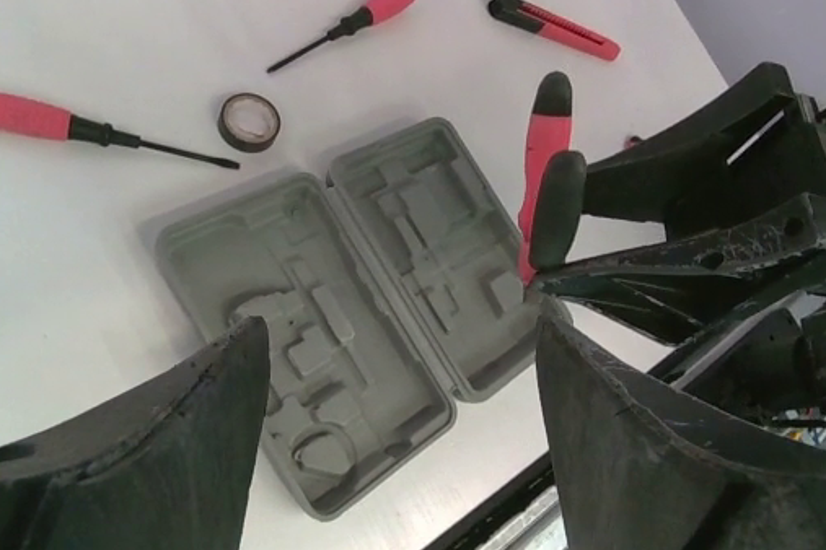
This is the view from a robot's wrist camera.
**Question:** Does moving the gripper forward 10cm result in the fingertips passing the grey case at 378,274?
1. Yes
2. No
**Answer:** 2. No

**Question:** Looking at the picture, is the grey case at 378,274 to the right or to the left of the fingertips?
1. right
2. left
**Answer:** 2. left

